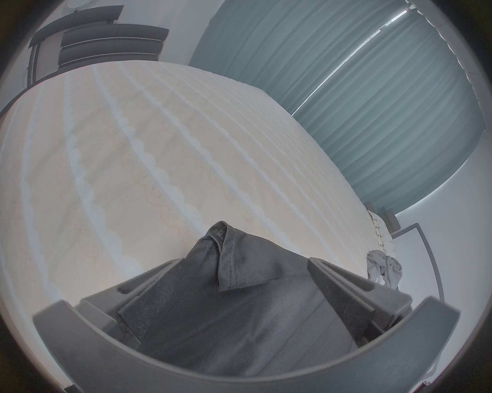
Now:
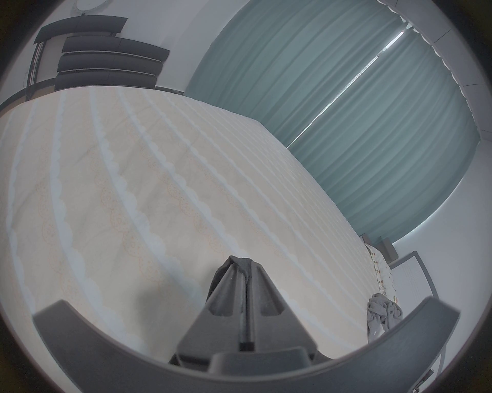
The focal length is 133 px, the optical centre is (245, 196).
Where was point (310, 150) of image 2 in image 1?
[314, 118]
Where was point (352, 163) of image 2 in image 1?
[355, 131]
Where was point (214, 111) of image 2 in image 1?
[221, 79]
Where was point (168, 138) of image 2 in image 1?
[191, 92]
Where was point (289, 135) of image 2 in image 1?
[293, 104]
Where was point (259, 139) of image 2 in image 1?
[262, 102]
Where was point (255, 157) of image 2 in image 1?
[259, 113]
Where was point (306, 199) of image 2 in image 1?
[306, 151]
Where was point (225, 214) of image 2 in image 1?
[237, 137]
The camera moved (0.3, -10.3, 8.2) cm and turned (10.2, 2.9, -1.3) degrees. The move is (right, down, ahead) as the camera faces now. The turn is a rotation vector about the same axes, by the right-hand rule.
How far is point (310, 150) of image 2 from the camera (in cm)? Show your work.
Match in image 1: (314, 118)
Lens distortion: too large to triangulate
Depth: about 115.5 cm
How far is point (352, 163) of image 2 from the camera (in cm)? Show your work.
Match in image 1: (355, 131)
Lens distortion: too large to triangulate
Depth: about 101.3 cm
